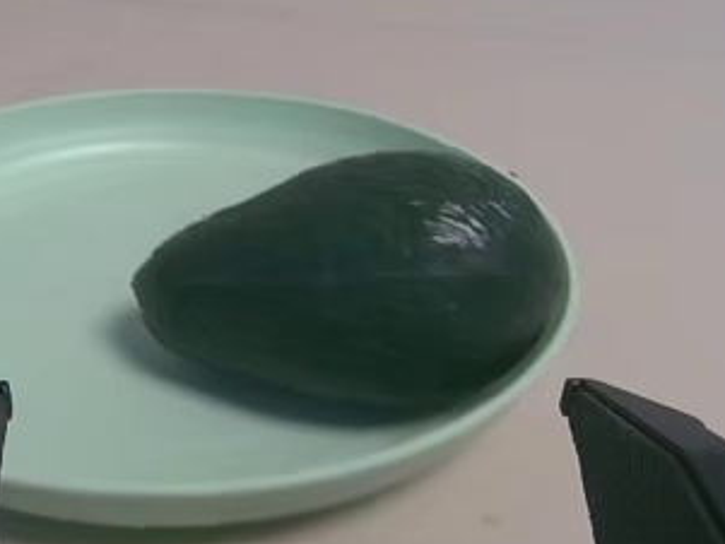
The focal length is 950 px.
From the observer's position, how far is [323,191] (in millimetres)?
206

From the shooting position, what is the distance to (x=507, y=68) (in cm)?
41.0

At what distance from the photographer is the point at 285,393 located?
21.3 cm

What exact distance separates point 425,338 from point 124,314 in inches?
3.15

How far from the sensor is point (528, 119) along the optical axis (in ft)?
1.200

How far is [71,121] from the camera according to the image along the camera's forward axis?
0.974 ft

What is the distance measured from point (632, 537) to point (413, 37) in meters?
0.351

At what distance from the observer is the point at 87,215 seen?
0.269 metres

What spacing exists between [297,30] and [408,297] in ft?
0.882

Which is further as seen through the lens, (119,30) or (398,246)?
(119,30)

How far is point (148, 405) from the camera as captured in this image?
7.96 inches

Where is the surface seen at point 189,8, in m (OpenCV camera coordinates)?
(-0.082, -0.123, 0.449)

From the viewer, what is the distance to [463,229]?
200 mm

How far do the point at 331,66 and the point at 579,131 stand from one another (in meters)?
0.103

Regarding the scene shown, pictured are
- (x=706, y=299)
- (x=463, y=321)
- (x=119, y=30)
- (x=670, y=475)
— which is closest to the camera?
(x=670, y=475)

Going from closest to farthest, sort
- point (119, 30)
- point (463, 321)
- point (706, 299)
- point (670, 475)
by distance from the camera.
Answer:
1. point (670, 475)
2. point (463, 321)
3. point (706, 299)
4. point (119, 30)

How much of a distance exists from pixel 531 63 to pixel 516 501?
0.260 meters

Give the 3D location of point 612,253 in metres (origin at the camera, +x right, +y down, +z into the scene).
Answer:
(0.070, -0.004, 0.287)

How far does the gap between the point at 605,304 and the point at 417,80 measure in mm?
159

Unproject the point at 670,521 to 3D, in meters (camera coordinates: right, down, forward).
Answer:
(0.032, 0.026, 0.102)

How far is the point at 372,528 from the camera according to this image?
186mm

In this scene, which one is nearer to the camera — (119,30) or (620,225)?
(620,225)

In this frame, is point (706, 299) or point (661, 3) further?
point (661, 3)
